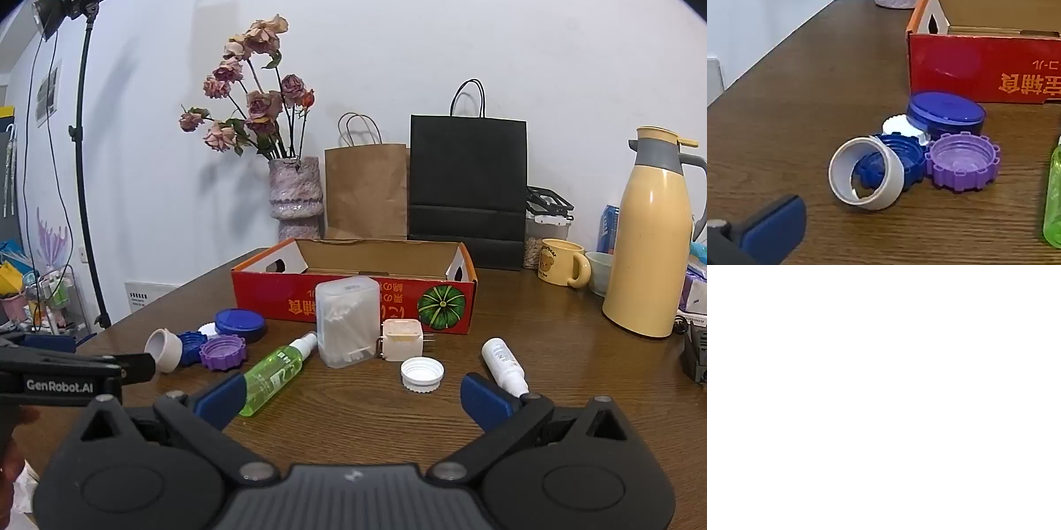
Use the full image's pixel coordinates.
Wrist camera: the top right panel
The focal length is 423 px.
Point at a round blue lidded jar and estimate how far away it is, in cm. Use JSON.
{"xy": [946, 113], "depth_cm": 34.2}
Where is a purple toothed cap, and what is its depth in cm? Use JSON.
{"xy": [963, 161], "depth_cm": 29.9}
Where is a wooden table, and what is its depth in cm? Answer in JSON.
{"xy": [810, 79], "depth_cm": 46.5}
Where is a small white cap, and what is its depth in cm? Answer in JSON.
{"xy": [901, 124], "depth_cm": 34.2}
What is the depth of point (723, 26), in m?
0.90
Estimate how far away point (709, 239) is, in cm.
7.9
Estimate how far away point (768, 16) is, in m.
0.88
